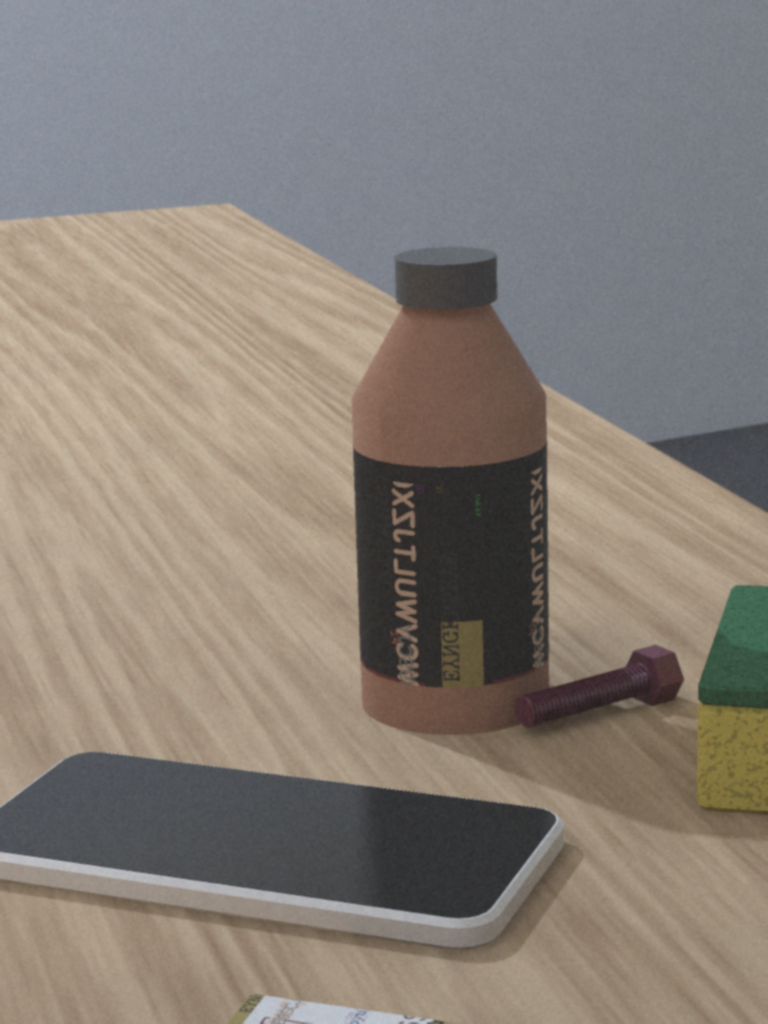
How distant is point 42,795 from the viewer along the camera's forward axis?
62.5 centimetres

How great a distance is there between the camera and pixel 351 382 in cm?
113.2

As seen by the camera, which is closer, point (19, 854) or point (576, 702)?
point (19, 854)

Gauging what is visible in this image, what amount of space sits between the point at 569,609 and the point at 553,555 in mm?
63

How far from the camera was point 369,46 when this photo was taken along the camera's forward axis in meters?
4.171

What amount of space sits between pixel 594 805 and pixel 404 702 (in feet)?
0.259

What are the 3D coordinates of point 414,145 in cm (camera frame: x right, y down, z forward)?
(5.7, -68.4, 426.2)

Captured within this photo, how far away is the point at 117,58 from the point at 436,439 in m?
3.422

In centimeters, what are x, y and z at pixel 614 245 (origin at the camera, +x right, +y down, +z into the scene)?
(45.6, -52.7, 451.8)

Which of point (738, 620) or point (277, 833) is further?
point (738, 620)

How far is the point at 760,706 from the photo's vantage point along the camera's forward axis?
0.608 m

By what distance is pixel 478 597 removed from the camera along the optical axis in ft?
2.195

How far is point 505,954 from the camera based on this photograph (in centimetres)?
54.5

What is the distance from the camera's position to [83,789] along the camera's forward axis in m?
0.628

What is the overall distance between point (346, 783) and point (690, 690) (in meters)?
0.136

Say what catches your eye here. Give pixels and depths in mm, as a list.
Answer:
- bolt [636,681]: 693 mm

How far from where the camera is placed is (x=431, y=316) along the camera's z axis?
2.171 feet
